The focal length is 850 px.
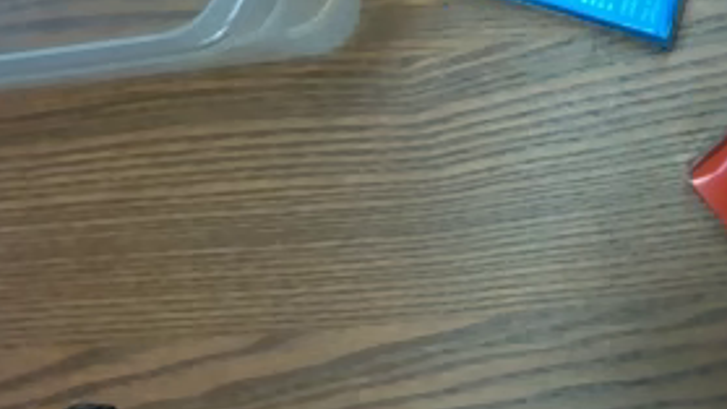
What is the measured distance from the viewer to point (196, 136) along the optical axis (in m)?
0.324

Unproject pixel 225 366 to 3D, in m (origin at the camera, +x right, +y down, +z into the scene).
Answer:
(-0.048, 0.058, 0.327)

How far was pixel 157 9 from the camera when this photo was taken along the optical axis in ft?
1.067

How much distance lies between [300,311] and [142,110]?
9.6 centimetres

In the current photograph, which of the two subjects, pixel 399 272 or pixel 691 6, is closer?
pixel 691 6

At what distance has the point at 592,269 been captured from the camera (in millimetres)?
274

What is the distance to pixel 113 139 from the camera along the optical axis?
337 mm

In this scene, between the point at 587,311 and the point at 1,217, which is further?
the point at 1,217

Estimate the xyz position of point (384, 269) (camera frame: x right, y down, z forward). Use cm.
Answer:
(0.9, 2.2, 30.1)

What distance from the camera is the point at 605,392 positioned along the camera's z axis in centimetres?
27.6

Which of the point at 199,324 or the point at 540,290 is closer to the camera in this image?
the point at 540,290

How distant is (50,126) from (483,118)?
0.556 ft

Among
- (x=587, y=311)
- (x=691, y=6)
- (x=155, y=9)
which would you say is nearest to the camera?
(x=691, y=6)

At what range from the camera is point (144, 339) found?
1.110 feet

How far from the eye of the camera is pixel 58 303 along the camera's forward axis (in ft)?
1.151

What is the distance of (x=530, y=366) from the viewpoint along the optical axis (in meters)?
0.285

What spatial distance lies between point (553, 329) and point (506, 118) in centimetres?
7.3

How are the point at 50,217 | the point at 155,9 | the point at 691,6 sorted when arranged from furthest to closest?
the point at 50,217 → the point at 155,9 → the point at 691,6

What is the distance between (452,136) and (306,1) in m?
0.079

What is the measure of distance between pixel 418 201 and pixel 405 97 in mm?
36

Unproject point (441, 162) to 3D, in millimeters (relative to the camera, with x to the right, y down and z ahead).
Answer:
(28, -14, 290)

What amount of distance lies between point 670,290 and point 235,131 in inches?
6.43

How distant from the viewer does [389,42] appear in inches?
11.57
